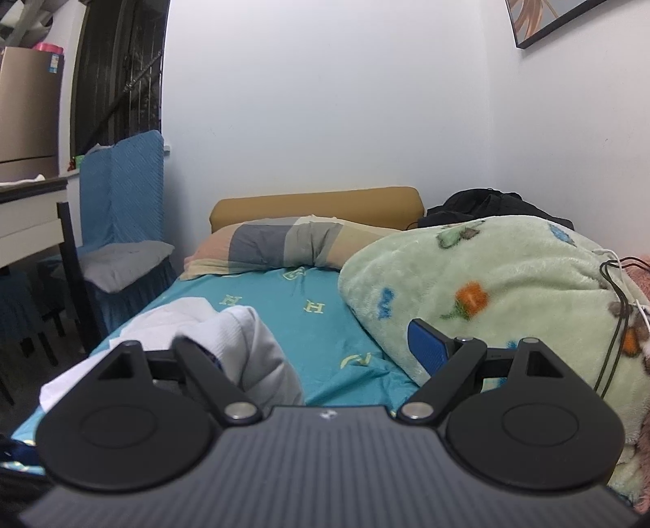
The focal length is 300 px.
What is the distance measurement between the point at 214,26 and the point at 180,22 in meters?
0.222

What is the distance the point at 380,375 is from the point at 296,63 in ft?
3.956

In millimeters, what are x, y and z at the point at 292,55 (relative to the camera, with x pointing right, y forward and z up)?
(-159, 1078, 839)

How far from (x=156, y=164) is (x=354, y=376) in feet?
3.736

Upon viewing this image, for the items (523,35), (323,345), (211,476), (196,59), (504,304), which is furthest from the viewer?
(196,59)

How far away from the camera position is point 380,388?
1.309 ft

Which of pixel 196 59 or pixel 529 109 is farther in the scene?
pixel 196 59

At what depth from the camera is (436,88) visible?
105.7 cm

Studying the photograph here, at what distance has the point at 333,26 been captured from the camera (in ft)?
3.352

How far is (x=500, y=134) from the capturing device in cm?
102.9

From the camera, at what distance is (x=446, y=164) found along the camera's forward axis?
114.3 centimetres

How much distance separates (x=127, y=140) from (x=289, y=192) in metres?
0.812

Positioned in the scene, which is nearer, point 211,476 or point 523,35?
point 211,476

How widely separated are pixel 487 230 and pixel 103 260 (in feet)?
3.796

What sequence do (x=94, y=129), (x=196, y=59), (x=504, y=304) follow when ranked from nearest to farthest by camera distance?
(x=504, y=304)
(x=196, y=59)
(x=94, y=129)

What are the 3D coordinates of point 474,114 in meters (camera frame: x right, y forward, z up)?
(0.606, 1.067, 0.580)

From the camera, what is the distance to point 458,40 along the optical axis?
38.43 inches

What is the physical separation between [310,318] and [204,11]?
1.501 meters

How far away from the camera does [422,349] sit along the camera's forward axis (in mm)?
116

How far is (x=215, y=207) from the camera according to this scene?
117.4 cm

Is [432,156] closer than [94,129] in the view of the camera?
Yes

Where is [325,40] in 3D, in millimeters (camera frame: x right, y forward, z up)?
(-21, 1045, 897)

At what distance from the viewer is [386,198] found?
113.6 centimetres
